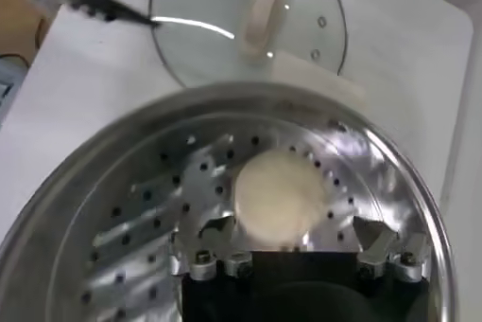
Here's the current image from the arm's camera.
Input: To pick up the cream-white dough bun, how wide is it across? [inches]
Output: 3.1 in
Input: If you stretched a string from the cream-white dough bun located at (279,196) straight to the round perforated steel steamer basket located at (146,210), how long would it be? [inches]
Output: 4.2 in
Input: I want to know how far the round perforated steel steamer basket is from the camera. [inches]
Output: 9.6 in
